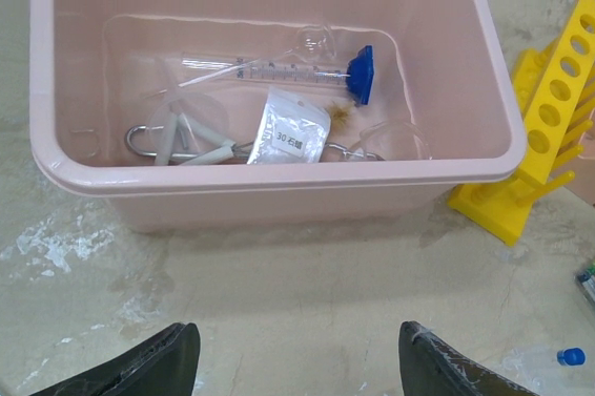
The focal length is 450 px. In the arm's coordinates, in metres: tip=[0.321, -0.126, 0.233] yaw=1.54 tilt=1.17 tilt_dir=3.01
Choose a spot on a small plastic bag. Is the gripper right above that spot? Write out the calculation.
Small plastic bag: pixel (293, 128)
Going straight down, the gripper lands at: (241, 377)
Error right in the image ≈ 0.028 m
Error up in the image ≈ 0.201 m
Image right, in the arm's axes = (cos(yaw), sin(yaw)) = (cos(1.54), sin(1.54)) = (0.031, 1.000)
Image up, in the arm's axes = (-sin(yaw), cos(yaw)) = (-1.000, 0.031)
Move = error right × image right + error up × image up = 0.028 × (0.031, 1.000) + 0.201 × (-1.000, 0.031) = (-0.200, 0.034) m
Goal = tip + move = (0.321, -0.126) + (-0.200, 0.034) = (0.121, -0.092) m
Distance to move = √((-0.200)² + 0.034²) = 0.203 m
Lined up (within 0.02 m)? 0.203 ≥ 0.02, so no
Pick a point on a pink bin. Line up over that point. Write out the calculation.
Pink bin: pixel (102, 42)
Going straight down, the gripper lands at: (241, 377)
Error right in the image ≈ -0.128 m
Error up in the image ≈ 0.246 m
Image right, in the arm's axes = (cos(yaw), sin(yaw)) = (cos(1.54), sin(1.54)) = (0.031, 1.000)
Image up, in the arm's axes = (-sin(yaw), cos(yaw)) = (-1.000, 0.031)
Move = error right × image right + error up × image up = -0.128 × (0.031, 1.000) + 0.246 × (-1.000, 0.031) = (-0.250, -0.120) m
Goal = tip + move = (0.321, -0.126) + (-0.250, -0.120) = (0.071, -0.246) m
Distance to move = √((-0.250)² + (-0.120)²) = 0.277 m
Lined up before moving (within 0.02 m)? 0.277 ≥ 0.02, so no
